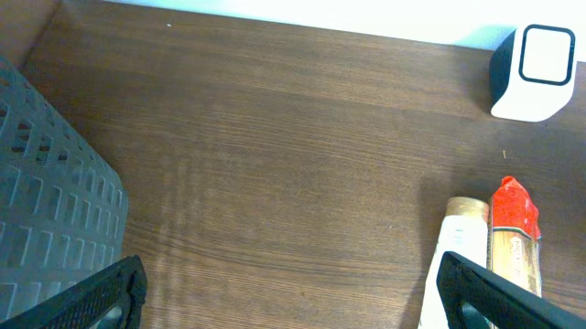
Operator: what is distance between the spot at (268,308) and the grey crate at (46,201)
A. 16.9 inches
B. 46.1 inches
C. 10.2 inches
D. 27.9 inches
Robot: C
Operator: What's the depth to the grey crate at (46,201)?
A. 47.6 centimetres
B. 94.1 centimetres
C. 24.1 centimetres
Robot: C
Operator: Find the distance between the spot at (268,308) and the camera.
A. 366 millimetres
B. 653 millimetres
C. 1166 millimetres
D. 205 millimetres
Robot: A
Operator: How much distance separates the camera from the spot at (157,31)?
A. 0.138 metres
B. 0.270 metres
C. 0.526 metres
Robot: C
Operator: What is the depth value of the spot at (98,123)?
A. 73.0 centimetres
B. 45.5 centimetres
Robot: B
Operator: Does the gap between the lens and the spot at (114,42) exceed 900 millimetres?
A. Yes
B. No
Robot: B
